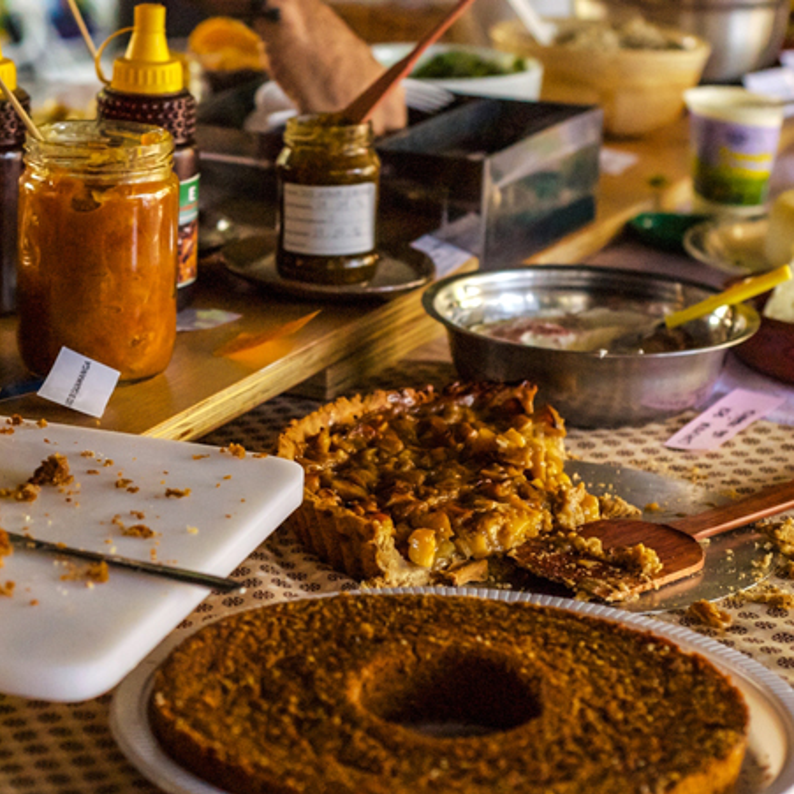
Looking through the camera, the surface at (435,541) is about 43.7in away.
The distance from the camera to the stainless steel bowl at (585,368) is 50.4in.
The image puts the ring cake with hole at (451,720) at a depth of 38.3in.
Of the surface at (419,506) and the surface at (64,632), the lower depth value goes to the surface at (64,632).
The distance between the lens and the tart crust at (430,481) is 45.9in.
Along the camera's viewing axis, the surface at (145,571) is 38.5in out.
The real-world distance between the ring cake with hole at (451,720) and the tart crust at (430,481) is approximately 8.8in.
